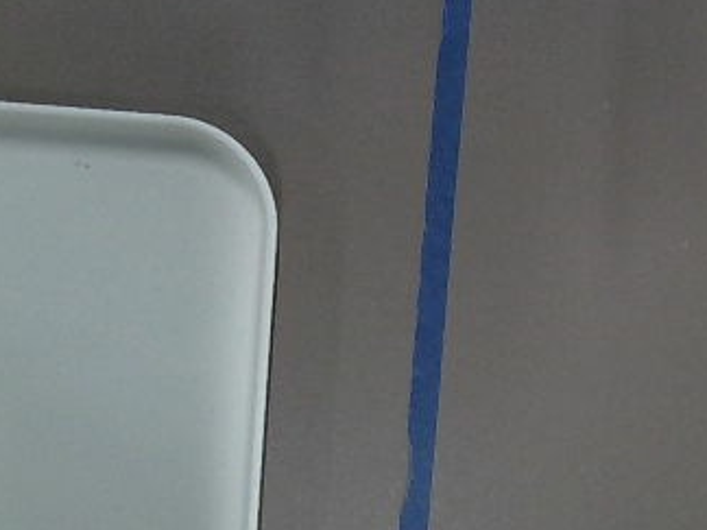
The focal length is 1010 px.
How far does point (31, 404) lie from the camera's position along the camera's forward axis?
1.140ft

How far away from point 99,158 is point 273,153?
0.057 metres

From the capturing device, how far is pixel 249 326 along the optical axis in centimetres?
34.4

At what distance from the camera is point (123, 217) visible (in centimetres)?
34.3

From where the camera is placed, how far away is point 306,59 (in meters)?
0.341

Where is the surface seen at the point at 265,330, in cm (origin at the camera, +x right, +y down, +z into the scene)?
(-3.0, 2.2, 34.4)

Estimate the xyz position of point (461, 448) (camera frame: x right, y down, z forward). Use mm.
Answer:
(38, 64, 348)

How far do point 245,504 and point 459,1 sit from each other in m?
0.186

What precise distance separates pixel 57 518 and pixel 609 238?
211 millimetres

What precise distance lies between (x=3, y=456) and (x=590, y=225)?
0.701ft

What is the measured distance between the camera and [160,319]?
0.345 metres

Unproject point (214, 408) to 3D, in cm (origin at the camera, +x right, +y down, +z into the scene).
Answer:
(-4.7, 4.9, 34.6)

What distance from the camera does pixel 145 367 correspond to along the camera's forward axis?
0.346 meters

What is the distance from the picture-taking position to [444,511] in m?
0.349

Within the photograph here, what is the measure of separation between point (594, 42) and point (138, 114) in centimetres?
15.4

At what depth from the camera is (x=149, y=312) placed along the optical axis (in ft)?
1.131

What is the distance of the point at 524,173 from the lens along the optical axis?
1.120ft

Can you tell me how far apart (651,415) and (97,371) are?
0.626 ft
